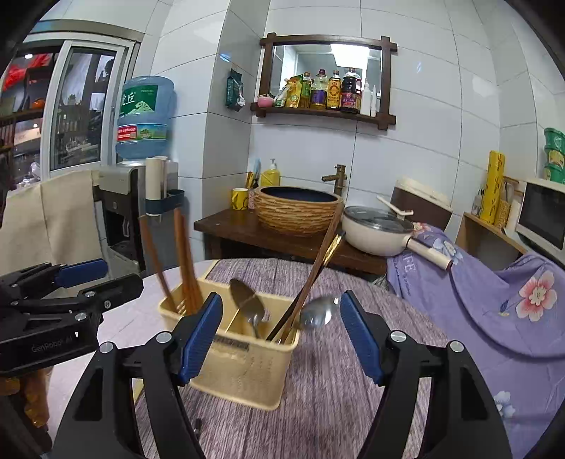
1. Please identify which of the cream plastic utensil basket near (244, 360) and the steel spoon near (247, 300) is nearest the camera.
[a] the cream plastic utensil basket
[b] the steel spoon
[a] the cream plastic utensil basket
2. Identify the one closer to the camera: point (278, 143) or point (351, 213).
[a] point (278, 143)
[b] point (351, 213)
[b] point (351, 213)
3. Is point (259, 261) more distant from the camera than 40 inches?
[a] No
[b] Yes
[a] No
